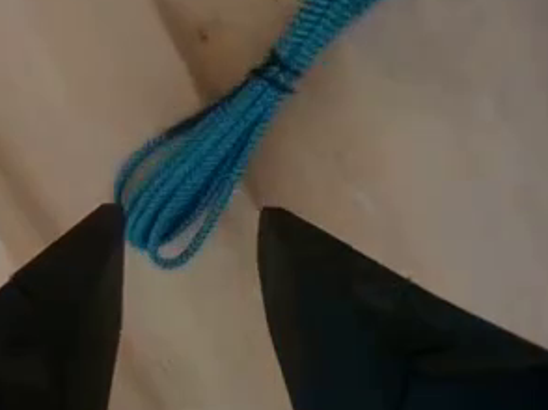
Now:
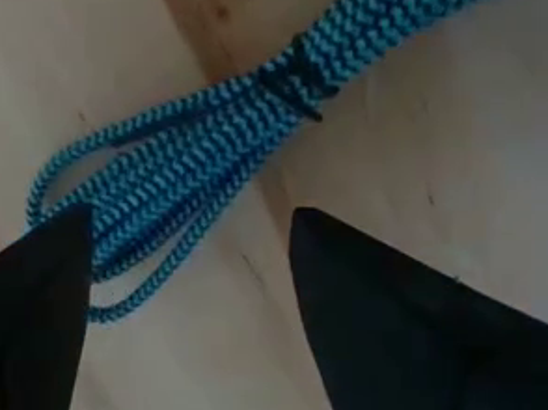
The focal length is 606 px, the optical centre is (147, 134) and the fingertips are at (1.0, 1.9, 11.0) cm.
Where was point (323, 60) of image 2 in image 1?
[288, 54]
